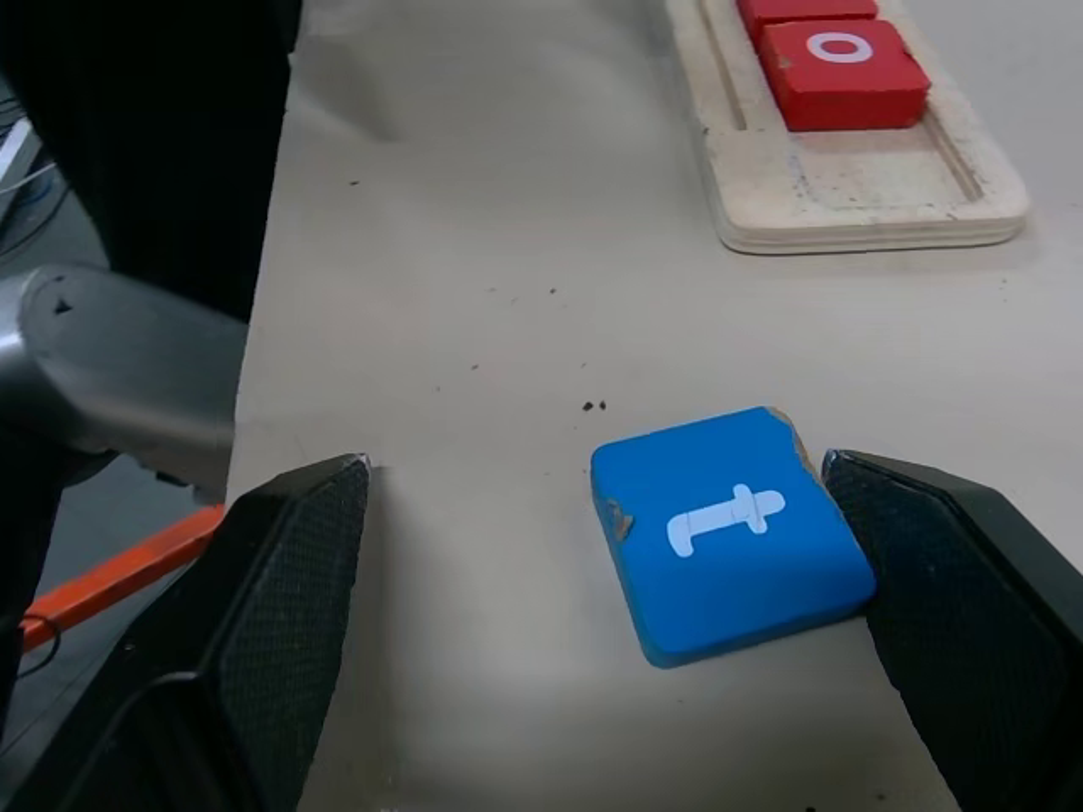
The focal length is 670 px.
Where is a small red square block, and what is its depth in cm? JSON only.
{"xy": [840, 75], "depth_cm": 14.0}
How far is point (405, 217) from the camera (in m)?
0.14
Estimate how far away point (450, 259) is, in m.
0.13
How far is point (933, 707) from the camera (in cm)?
7.3
